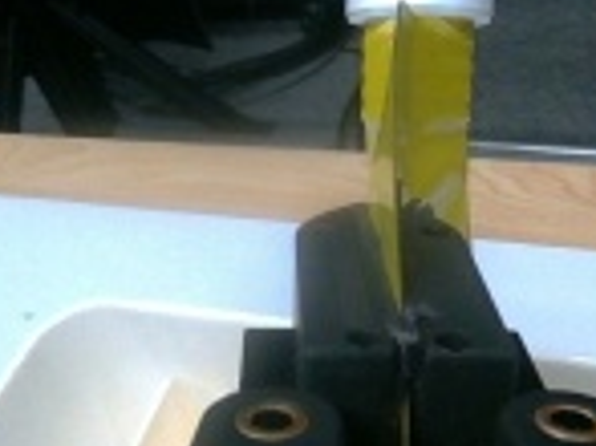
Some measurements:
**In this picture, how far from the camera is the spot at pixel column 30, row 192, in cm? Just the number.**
56.2

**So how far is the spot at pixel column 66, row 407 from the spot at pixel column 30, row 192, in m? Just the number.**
0.274

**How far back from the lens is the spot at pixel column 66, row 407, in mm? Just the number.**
317

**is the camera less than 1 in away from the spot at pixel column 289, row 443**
no

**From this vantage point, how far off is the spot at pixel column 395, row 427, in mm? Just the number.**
82

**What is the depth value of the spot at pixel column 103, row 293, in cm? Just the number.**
45.5

